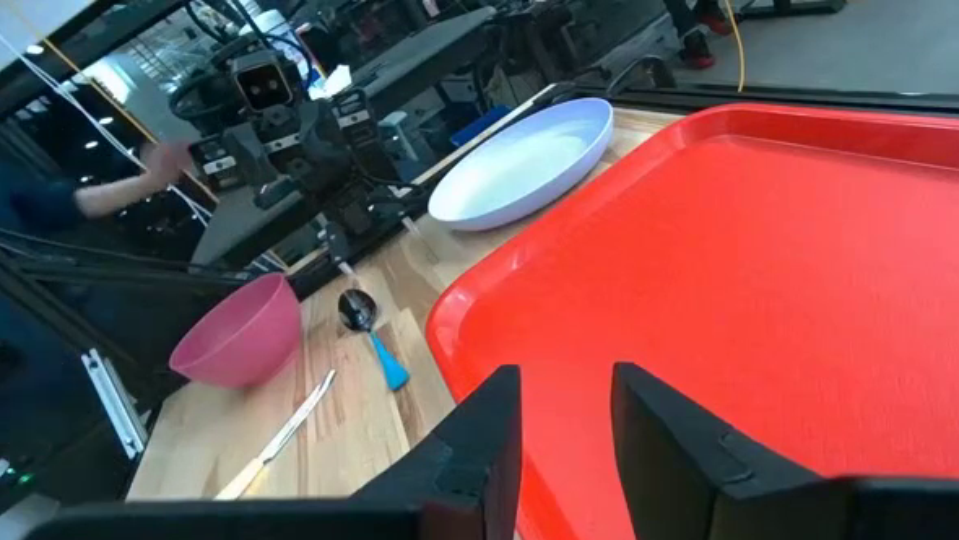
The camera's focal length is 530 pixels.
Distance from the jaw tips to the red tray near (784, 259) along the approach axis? The red tray is 8.9 inches ahead.
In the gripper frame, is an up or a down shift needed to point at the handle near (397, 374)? To aim directly at the handle near (397, 374), the end effector must shift, in its own frame, down.
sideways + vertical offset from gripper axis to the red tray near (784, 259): It's 6.3 inches to the right and 1.5 inches down.
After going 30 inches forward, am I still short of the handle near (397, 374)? Nope
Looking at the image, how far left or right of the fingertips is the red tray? Roughly 6.3 inches to the right.
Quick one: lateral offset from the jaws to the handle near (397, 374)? Estimate: 4.6 inches to the left.
